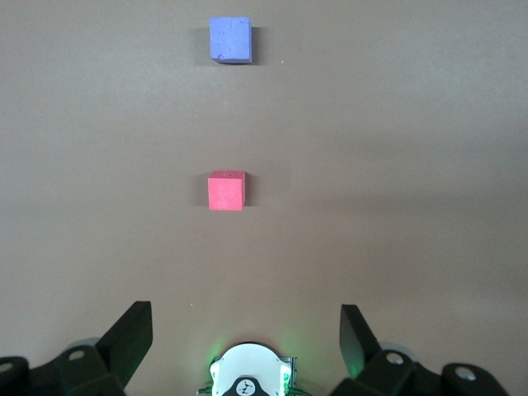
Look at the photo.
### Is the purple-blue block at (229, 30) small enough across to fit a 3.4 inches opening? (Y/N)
Y

